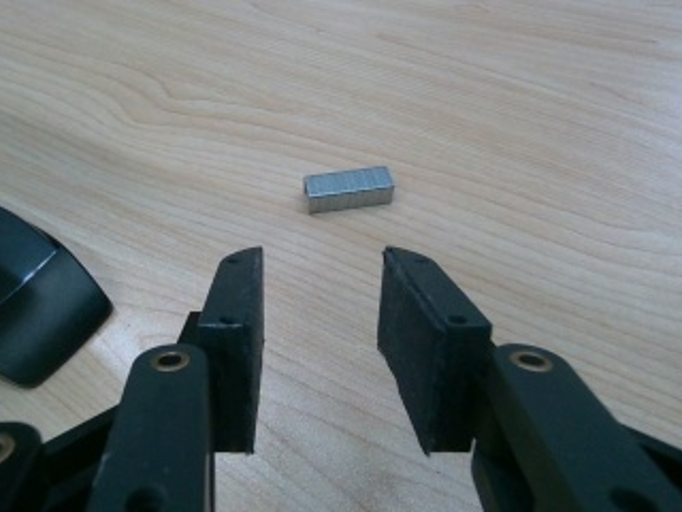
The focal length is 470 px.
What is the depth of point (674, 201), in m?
0.184
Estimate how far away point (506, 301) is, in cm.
16.0
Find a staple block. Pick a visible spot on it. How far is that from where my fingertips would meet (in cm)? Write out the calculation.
Where the fingertips would meet: pixel (321, 282), depth ≈ 11.2 cm
Staple block: pixel (350, 188), depth ≈ 18.3 cm
Forward = object depth - fingertip depth = 18.3 - 11.2 = 7.1 cm
Right of the fingertips ≈ 1.7 cm
Down from the fingertips ≈ -3.3 cm
Straight-line distance = √(forward² + right² + down²) = √(7.1² + 1.7² + (-3.3)²) = 8.0 cm
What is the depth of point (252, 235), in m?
0.184
